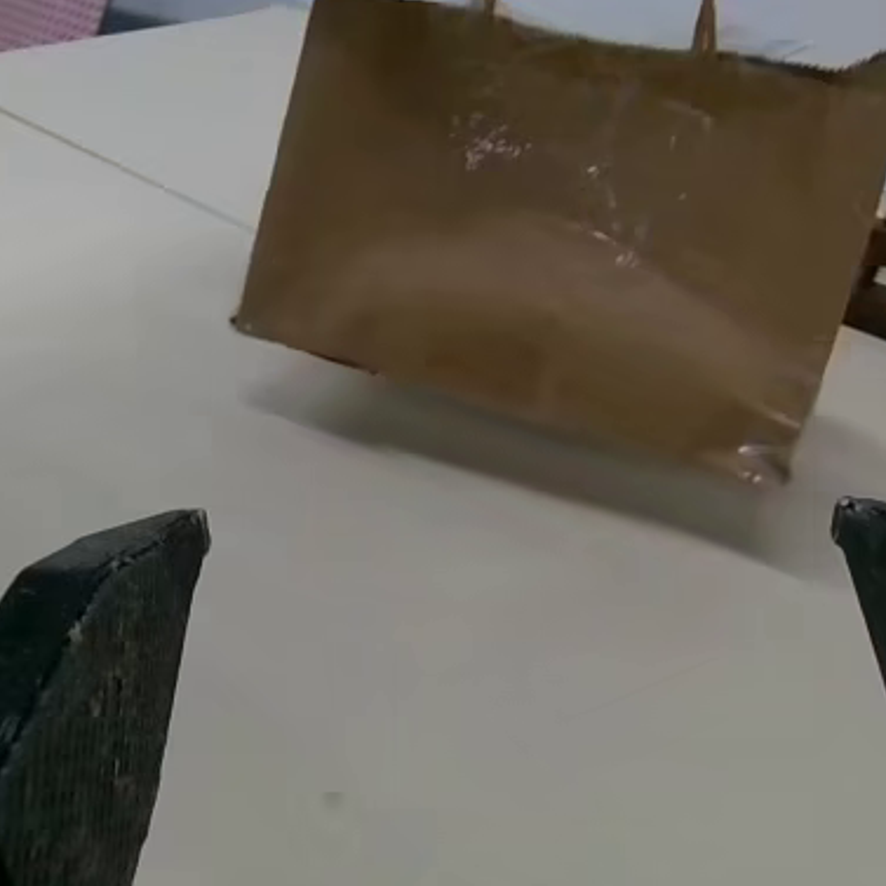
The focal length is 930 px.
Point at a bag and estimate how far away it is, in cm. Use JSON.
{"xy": [586, 236], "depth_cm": 29.2}
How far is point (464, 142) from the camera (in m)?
0.29
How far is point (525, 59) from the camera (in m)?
0.28
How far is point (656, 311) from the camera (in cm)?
28.9
